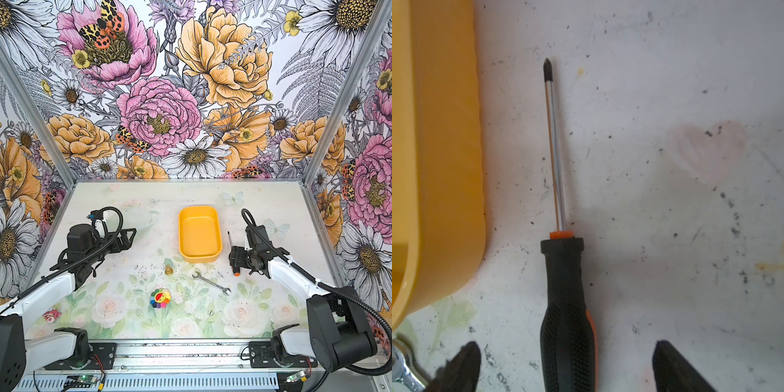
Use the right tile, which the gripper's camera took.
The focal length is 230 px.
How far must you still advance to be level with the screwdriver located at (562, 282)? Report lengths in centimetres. 3.3 cm
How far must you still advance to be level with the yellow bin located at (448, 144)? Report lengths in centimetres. 6.2 cm
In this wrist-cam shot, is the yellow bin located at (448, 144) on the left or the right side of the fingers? left
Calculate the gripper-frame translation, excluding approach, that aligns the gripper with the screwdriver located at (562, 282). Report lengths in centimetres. left by 0.2 cm, up by 0.1 cm
